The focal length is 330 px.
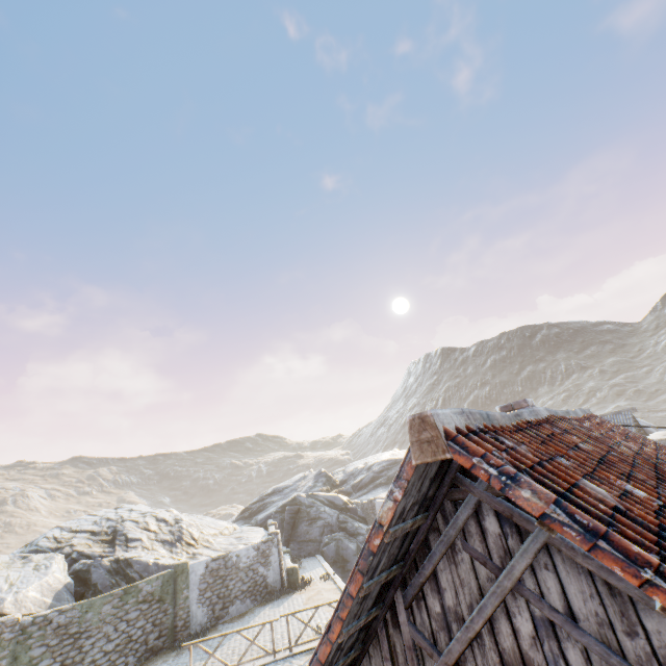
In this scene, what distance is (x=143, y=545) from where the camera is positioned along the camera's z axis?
2169cm

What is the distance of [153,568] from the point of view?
17766 millimetres

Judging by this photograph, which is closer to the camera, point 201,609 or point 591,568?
point 591,568

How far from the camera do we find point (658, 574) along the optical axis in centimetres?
147

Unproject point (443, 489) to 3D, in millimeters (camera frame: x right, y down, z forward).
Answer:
(924, 1306, 2777)

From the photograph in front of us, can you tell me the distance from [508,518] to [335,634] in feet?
5.25

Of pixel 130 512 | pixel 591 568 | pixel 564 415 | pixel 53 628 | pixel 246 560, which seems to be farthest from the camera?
pixel 130 512

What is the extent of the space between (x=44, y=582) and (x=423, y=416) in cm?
2204

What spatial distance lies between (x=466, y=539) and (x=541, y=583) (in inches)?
20.5

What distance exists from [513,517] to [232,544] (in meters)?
28.4

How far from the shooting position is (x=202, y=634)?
1565 cm

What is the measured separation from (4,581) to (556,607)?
2228 cm

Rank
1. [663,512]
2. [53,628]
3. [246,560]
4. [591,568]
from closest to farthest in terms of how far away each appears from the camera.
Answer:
[591,568] → [663,512] → [53,628] → [246,560]

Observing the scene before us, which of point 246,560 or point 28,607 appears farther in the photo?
point 246,560

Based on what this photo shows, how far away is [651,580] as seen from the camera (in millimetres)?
1472

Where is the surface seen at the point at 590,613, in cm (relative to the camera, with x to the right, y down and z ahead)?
(161, 175, 208)

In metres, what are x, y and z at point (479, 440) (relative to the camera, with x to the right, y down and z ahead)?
(1.00, 0.74, 2.28)

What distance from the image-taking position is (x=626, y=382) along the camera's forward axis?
251ft

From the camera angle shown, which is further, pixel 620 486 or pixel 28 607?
pixel 28 607

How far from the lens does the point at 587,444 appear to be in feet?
12.0

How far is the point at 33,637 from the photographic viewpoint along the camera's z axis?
12531mm

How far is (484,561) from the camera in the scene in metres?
2.52

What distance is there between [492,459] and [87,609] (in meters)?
19.4
